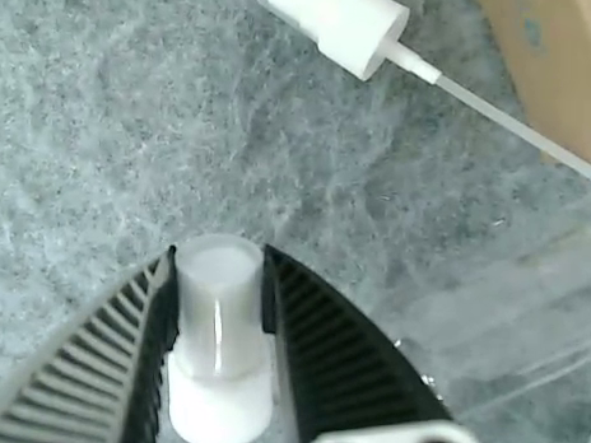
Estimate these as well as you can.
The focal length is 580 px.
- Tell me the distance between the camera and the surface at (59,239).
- 0.177 m
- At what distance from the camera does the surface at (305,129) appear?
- 0.178 m
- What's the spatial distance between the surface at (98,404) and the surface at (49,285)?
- 0.104 m
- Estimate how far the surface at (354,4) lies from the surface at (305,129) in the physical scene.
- 0.039 m
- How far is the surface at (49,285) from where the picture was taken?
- 0.178 m
